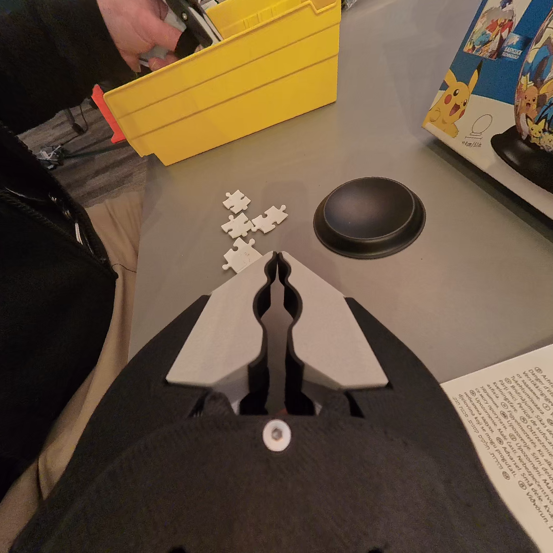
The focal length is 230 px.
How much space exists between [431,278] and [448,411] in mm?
128

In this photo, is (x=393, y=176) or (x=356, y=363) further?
(x=393, y=176)

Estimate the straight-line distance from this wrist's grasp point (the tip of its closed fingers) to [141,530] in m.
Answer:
0.130

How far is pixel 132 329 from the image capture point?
0.692 ft

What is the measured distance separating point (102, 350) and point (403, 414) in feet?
0.823

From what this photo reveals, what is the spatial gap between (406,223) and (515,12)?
0.451 feet

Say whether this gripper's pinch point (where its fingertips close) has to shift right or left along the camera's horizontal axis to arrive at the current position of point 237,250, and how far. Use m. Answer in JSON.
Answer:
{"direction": "left", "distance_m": 0.038}

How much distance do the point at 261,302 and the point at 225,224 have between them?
16.6cm

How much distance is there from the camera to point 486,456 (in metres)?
0.113

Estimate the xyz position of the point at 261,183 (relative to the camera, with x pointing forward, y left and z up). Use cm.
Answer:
(27.0, 1.7, 10.8)

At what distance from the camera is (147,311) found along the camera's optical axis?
0.715 ft

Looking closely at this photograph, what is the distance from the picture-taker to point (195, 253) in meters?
0.241

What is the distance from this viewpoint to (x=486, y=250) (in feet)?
0.534

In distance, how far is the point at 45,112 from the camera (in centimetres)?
35.3

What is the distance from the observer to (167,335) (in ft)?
0.254

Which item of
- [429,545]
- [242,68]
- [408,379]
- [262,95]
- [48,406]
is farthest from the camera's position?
[262,95]

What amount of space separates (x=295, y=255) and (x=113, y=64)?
0.392 meters

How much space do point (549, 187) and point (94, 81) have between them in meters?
0.532

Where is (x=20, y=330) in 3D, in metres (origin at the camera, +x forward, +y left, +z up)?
(0.170, 0.187, -0.040)

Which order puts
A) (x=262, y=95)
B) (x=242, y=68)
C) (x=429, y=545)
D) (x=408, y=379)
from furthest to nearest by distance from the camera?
(x=262, y=95)
(x=242, y=68)
(x=408, y=379)
(x=429, y=545)

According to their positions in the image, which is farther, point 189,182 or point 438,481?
point 189,182

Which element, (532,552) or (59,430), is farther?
(59,430)

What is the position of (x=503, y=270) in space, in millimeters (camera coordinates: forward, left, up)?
(153, -150, 4)

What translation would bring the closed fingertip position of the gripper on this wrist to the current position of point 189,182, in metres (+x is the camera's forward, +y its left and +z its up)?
(0.161, 0.118, 0.112)

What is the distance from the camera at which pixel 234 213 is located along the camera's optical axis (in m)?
0.254

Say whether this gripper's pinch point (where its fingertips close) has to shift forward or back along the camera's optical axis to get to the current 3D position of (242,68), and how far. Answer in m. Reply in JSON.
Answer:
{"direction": "forward", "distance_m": 0.111}

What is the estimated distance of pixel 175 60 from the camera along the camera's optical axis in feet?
1.080
